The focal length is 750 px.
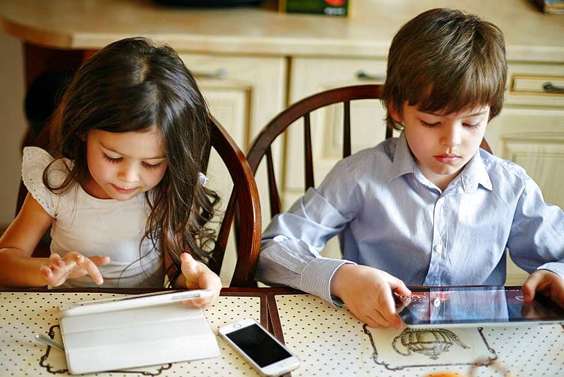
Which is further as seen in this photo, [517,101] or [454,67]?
[517,101]

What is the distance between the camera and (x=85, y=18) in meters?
2.13

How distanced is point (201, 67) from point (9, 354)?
49.1 inches

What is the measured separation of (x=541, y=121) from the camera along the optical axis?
7.38 feet

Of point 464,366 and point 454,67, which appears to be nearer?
point 464,366

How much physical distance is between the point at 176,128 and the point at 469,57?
0.50 m

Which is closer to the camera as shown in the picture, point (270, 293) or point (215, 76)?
point (270, 293)

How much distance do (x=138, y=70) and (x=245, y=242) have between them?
0.35 m

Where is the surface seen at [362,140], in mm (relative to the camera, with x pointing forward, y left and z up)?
(2266, -242, 143)

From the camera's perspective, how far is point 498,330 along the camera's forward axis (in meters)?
1.13

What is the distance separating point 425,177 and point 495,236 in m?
0.17

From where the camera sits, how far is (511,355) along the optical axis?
108 cm

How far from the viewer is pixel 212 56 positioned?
6.92 ft

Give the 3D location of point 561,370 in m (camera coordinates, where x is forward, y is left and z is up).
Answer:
(1.06, -0.39, -0.26)

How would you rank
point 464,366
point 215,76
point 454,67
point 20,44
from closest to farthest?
point 464,366 < point 454,67 < point 215,76 < point 20,44

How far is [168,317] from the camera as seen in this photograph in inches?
43.5

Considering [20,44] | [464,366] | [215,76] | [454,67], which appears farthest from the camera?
[20,44]

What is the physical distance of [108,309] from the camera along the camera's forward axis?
107cm

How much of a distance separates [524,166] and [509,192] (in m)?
0.99

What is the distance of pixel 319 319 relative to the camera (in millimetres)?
1143

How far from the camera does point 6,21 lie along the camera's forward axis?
2.10 meters

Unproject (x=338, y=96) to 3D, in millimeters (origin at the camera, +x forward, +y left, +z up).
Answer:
(1563, -118, 192)

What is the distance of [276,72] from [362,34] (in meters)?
0.27
